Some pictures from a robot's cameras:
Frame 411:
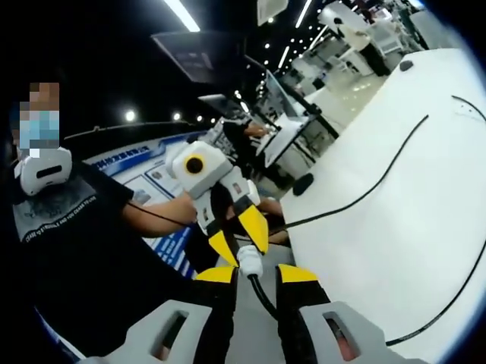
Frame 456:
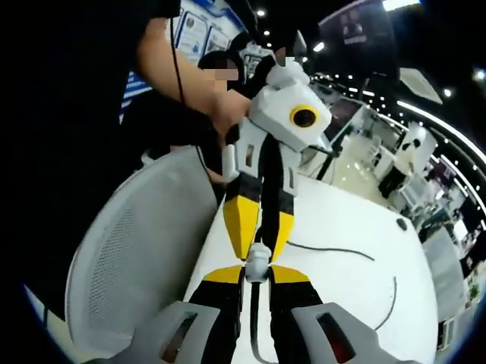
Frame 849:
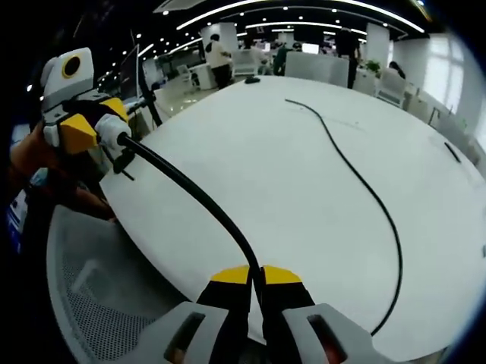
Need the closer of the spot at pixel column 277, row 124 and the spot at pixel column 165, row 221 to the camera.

the spot at pixel column 165, row 221

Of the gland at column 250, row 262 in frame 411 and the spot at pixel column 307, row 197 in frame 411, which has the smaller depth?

the gland at column 250, row 262 in frame 411

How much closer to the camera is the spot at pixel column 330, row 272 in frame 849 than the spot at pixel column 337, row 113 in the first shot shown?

150.6 cm

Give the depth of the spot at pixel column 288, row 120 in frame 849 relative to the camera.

approx. 45.1 cm

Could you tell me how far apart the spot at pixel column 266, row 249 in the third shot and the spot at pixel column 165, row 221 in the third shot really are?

approx. 18.7 cm

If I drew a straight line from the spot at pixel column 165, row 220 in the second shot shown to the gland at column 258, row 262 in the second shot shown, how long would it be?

approx. 23.7 cm

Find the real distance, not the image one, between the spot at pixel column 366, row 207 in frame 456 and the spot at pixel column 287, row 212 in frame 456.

approx. 69.9 cm

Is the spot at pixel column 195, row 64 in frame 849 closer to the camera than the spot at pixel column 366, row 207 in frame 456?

no

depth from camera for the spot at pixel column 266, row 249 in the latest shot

approx. 21.5 cm

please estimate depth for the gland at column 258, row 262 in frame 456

approx. 11.3 cm

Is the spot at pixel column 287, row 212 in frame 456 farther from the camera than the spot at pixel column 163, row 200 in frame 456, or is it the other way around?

the spot at pixel column 163, row 200 in frame 456

